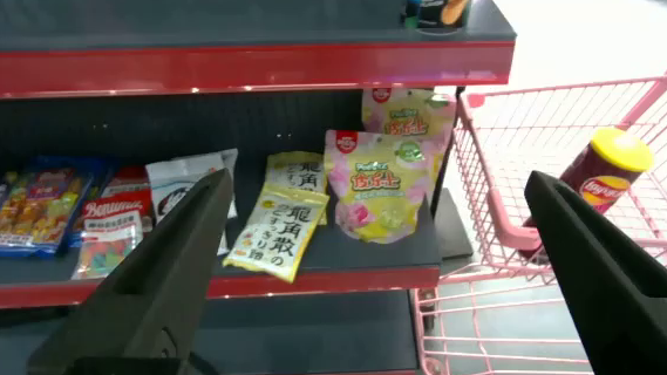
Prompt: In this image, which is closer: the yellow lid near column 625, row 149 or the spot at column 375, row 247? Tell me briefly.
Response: Looks like the yellow lid near column 625, row 149.

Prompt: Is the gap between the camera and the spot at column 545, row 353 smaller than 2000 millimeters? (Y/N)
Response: Y

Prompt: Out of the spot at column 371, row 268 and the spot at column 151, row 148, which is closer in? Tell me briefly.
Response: Going with the spot at column 371, row 268.

